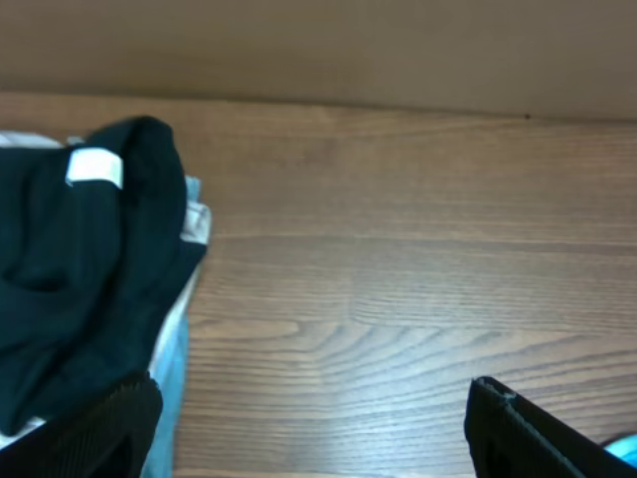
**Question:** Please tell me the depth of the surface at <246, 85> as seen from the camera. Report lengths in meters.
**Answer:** 0.477

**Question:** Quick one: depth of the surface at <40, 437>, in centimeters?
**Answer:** 6.2

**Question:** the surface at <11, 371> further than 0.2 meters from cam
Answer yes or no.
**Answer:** Yes

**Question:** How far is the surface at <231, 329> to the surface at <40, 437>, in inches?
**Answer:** 13.2

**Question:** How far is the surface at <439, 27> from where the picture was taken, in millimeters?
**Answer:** 386

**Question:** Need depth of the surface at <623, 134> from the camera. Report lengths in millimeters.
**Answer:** 506

